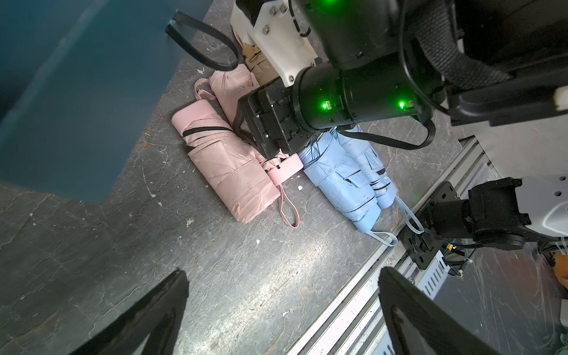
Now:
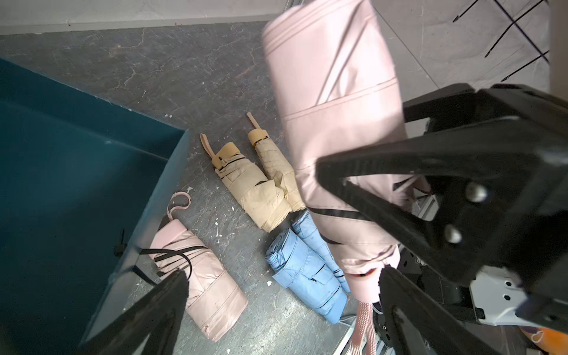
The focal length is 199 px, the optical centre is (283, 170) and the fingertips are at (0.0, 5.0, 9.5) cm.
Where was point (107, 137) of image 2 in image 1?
out of view
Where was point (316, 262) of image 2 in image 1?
[353, 164]
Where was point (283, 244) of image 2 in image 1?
[318, 138]
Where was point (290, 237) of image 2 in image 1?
[326, 134]
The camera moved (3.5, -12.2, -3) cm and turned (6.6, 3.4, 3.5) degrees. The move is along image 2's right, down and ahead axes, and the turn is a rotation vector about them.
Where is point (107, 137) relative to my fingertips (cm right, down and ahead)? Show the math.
Match in image 1: out of view, so can't triangulate
Depth ~ 18.8 cm
Right of the camera ~ -16.7 cm
Down from the camera ~ -2.9 cm
From the fingertips = (right, down, depth) - fingertips = (-16.7, -2.9, 18.8) - (0.0, 5.0, 9.5) = (-16.7, -7.9, 9.3) cm
Between the fingers? no
